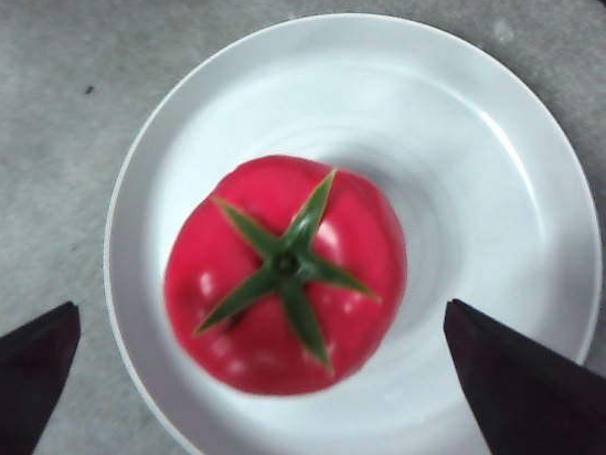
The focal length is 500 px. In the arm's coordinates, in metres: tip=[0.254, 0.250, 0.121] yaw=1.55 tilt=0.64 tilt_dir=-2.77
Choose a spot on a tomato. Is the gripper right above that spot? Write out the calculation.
Tomato: at (286, 274)
Going straight down, the gripper lands at: (284, 315)
Error right in the image ≈ 0.001 m
Error up in the image ≈ 0.012 m
Image right, in the arm's axes = (cos(yaw), sin(yaw)) = (cos(1.55), sin(1.55)) = (0.021, 1.000)
Image up, in the arm's axes = (-sin(yaw), cos(yaw)) = (-1.000, 0.021)
Move = error right × image right + error up × image up = 0.001 × (0.021, 1.000) + 0.012 × (-1.000, 0.021) = (-0.012, 0.001) m
New position = tip + move = (0.254, 0.250) + (-0.012, 0.001) = (0.242, 0.251) m
Length of the move = √((-0.012)² + 0.001²) = 0.012 m
Lined up (within 0.02 m)? 0.012 < 0.02, so yes
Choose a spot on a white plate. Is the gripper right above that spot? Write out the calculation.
White plate: at (453, 133)
Going straight down, the gripper lands at: (284, 315)
Error right in the image ≈ 0.056 m
Error up in the image ≈ 0.071 m
Image right, in the arm's axes = (cos(yaw), sin(yaw)) = (cos(1.55), sin(1.55)) = (0.021, 1.000)
Image up, in the arm's axes = (-sin(yaw), cos(yaw)) = (-1.000, 0.021)
Move = error right × image right + error up × image up = 0.056 × (0.021, 1.000) + 0.071 × (-1.000, 0.021) = (-0.070, 0.057) m
New position = tip + move = (0.254, 0.250) + (-0.070, 0.057) = (0.184, 0.307) m
Length of the move = √((-0.070)² + 0.057²) = 0.090 m
Lined up (within 0.02 m)? 0.090 ≥ 0.02, so no
